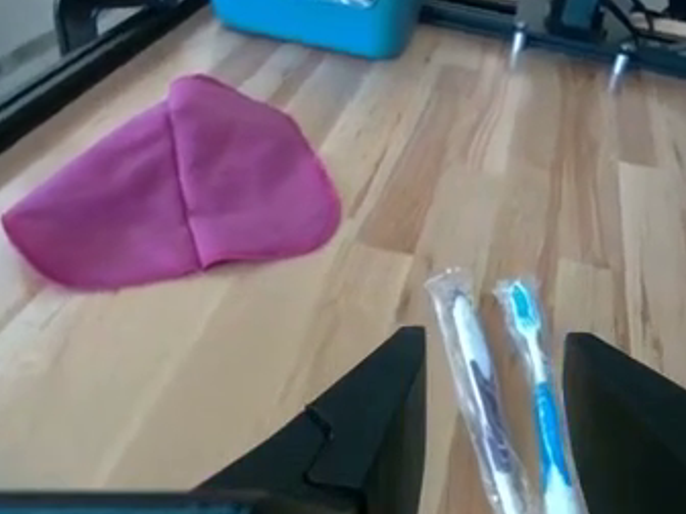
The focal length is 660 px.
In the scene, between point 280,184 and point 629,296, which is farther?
point 280,184

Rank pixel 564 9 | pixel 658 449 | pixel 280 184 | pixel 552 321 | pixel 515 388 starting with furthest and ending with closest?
pixel 564 9 → pixel 280 184 → pixel 552 321 → pixel 515 388 → pixel 658 449

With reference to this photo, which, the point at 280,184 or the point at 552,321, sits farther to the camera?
the point at 280,184

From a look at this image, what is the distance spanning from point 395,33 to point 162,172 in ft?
0.909

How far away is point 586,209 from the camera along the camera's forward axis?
17.81 inches

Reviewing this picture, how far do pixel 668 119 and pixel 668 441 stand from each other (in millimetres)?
589

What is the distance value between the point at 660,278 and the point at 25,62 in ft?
8.240

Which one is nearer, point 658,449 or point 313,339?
point 658,449

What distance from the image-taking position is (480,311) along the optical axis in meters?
0.369

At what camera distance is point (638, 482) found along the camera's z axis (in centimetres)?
7.3

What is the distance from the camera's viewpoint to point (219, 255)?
1.273ft

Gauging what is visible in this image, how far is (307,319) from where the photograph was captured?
35.8 cm

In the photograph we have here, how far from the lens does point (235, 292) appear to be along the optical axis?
14.60 inches

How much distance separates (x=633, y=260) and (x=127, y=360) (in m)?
0.306

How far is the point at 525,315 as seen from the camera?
35.2cm

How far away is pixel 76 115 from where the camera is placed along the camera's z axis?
0.499m

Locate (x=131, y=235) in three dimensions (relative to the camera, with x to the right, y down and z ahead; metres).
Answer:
(-0.118, -0.012, 0.394)

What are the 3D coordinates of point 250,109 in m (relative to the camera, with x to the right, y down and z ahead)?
(-0.067, -0.109, 0.502)

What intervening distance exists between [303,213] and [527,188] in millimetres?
165

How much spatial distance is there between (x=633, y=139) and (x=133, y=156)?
39.4cm

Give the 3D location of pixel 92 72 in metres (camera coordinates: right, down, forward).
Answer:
(-0.187, -0.140, 0.531)

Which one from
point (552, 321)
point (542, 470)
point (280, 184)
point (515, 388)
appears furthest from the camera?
point (280, 184)

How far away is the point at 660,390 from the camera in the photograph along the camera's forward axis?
7.8 centimetres
